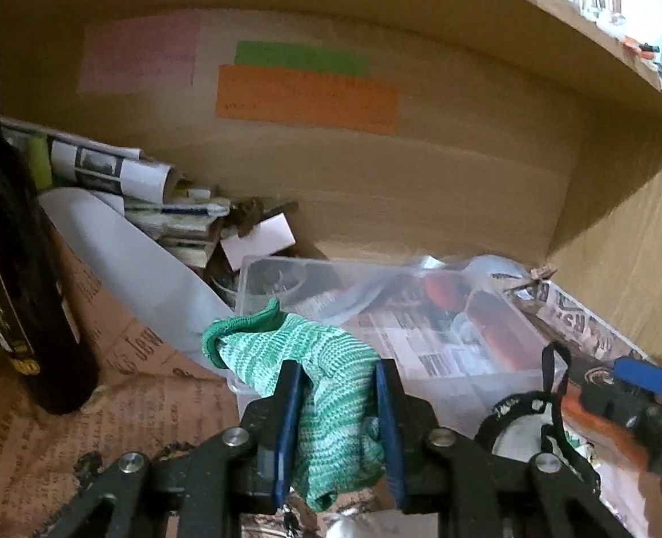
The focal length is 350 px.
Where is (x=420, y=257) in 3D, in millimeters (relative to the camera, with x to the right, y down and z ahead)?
(127, -17, 487)

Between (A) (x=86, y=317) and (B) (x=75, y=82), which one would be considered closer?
(A) (x=86, y=317)

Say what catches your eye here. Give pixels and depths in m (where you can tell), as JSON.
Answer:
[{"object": "pouch", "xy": [517, 428], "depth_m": 0.206}, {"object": "dark wine bottle", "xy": [9, 256]}, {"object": "clear plastic bin", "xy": [398, 313]}, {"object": "green knitted cloth", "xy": [318, 388], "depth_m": 0.106}]

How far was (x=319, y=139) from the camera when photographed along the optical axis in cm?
38.8

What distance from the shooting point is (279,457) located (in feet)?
0.237

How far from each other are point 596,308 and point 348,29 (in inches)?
19.75

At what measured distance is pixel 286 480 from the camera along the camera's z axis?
0.071 m

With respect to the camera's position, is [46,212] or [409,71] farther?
[409,71]

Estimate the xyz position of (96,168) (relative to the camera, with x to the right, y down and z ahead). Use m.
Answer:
(-0.191, -0.084, 0.231)

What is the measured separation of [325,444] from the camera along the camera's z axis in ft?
0.299

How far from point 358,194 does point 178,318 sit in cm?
25.8

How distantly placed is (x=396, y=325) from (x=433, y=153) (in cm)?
22.1

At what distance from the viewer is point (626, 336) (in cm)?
34.8

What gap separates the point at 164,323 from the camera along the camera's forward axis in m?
0.275

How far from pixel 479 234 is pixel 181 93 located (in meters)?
0.439

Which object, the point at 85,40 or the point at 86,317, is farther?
the point at 85,40

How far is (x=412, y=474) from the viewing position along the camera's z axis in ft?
0.217

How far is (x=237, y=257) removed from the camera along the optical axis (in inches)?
13.81
